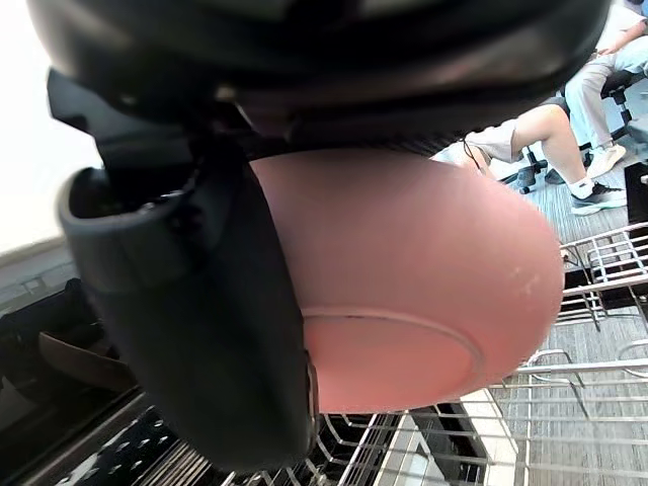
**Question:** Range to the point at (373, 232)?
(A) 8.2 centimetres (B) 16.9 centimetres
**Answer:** (A)

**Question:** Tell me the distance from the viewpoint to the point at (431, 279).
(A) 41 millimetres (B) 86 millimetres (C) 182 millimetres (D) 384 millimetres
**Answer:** (B)

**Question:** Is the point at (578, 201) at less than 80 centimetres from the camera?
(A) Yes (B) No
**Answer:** (B)

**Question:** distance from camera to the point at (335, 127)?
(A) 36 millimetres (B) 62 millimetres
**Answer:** (B)

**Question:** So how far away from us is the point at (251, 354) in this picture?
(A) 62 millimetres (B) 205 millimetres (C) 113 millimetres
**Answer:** (A)

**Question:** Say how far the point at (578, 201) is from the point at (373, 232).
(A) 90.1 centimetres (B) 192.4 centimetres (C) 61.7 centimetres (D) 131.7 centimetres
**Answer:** (B)

